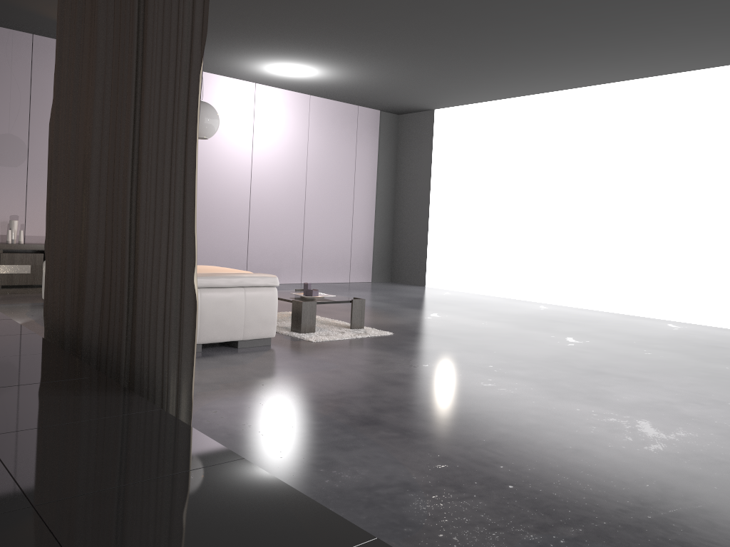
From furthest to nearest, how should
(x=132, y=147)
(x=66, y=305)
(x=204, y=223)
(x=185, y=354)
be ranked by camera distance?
1. (x=204, y=223)
2. (x=66, y=305)
3. (x=132, y=147)
4. (x=185, y=354)

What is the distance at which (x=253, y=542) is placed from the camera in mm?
1205

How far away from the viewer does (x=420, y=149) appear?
429 inches

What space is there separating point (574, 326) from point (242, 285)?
381 centimetres

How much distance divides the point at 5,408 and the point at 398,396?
204 centimetres

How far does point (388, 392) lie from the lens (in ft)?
11.7

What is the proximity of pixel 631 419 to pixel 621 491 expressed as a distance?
1.05 m

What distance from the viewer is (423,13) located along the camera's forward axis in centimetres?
601

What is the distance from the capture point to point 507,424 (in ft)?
10.0

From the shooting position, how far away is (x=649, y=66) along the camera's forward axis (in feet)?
24.4

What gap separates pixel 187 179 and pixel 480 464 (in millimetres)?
1574

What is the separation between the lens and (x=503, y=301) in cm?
888

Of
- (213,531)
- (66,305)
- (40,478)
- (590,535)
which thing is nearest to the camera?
(213,531)

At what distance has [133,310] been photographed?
104 inches

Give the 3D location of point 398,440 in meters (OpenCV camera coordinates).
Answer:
(0.15, 0.86, 2.74)

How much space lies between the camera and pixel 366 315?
6685 mm

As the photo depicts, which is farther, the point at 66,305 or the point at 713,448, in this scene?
the point at 66,305

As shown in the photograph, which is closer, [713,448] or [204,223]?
[713,448]

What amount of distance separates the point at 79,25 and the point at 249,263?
6.33 metres

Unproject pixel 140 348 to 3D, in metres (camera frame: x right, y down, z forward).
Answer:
(-0.92, 0.44, 2.59)

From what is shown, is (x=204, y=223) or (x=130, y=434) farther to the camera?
(x=204, y=223)

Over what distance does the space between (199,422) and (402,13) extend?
178 inches

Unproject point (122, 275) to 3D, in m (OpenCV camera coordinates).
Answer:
(-1.05, 0.15, 2.74)
